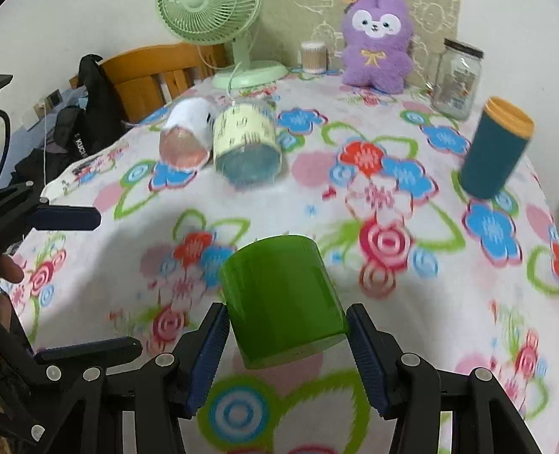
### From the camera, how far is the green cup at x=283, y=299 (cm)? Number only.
9.7

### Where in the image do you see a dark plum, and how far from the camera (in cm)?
Can't see any dark plum.

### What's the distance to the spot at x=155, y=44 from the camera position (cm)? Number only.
61.3

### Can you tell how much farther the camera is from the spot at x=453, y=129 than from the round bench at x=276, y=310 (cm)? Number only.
No round bench in this image.

